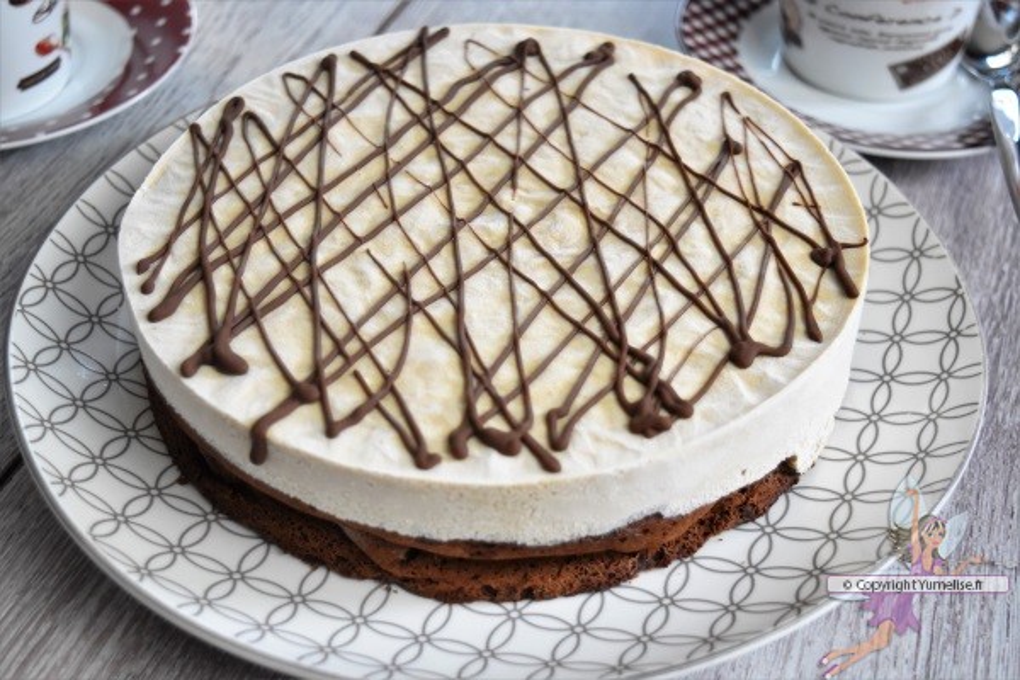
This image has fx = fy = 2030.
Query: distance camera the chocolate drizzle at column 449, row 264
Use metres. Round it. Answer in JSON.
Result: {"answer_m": 0.56}
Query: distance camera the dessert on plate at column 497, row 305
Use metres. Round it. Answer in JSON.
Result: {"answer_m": 0.55}
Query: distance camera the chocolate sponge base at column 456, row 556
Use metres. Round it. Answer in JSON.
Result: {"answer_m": 0.52}
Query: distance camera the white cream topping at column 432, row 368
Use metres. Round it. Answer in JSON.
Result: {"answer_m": 0.53}
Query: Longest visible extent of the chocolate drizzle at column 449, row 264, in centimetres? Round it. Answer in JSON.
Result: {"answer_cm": 20}
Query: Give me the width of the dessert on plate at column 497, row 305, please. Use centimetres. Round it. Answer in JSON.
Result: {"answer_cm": 20}
